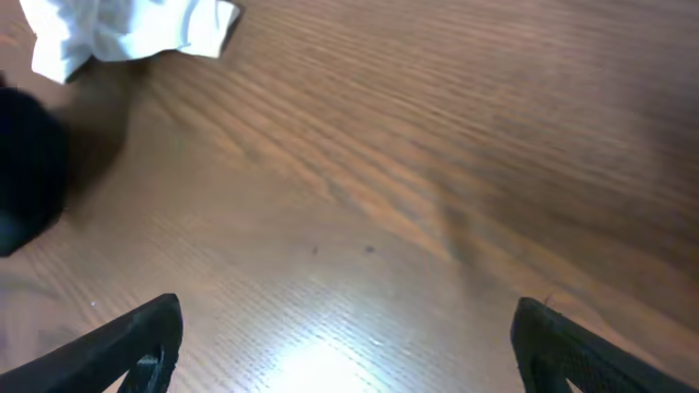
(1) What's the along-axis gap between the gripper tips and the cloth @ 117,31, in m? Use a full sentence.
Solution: Along where the gripper points, the separation between its tips and the cloth @ 117,31 is 0.307 m.
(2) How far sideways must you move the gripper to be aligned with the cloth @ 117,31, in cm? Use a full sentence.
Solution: To line the gripper up with the cloth @ 117,31, it needs to move 22.7 cm to the left.
